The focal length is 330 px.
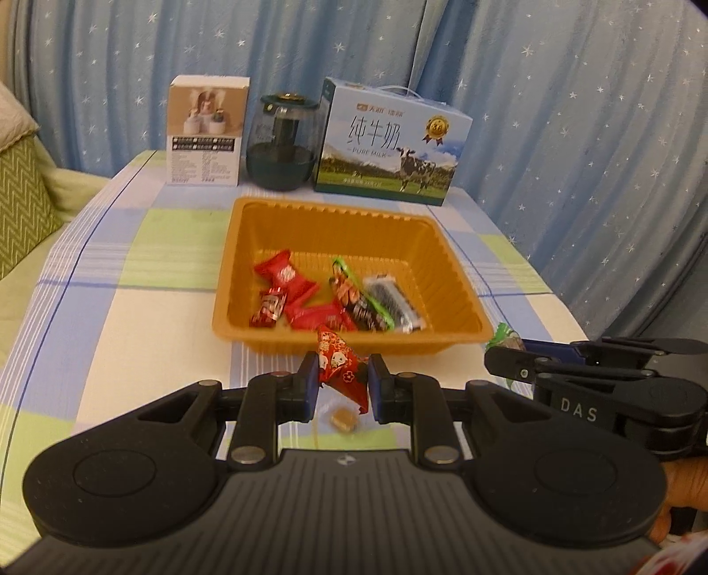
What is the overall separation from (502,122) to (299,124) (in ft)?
1.79

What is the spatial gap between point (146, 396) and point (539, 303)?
0.57 m

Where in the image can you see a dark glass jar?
[283, 144]

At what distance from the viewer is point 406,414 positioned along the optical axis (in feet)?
0.31

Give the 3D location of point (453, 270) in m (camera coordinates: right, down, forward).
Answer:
(0.133, -0.012, 0.390)

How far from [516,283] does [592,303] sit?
2.593 ft

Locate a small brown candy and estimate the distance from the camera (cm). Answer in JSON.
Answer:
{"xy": [343, 418], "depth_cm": 27.6}

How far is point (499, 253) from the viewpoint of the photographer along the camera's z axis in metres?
0.58

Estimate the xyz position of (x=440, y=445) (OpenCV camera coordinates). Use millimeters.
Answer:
(21, 36, 63)

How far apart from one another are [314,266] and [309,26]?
0.64 meters

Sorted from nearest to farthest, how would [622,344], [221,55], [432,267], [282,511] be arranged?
[282,511]
[622,344]
[432,267]
[221,55]

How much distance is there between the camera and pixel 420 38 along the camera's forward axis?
0.57 metres

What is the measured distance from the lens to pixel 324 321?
32.9 centimetres

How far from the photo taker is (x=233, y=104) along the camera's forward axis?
46.3 cm

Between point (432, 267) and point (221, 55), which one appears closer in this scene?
point (432, 267)

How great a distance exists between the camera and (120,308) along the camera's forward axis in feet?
1.01

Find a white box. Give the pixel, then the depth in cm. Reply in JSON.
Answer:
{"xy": [205, 133], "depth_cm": 48.1}

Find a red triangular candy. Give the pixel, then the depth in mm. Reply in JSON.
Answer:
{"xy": [338, 363], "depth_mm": 151}

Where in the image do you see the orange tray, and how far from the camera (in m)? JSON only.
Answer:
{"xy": [460, 283], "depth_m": 0.375}

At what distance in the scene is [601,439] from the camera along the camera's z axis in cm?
5.2

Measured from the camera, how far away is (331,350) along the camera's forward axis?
0.16m

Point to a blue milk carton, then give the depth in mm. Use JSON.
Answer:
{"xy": [389, 144], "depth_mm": 567}

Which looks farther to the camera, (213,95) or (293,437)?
(213,95)
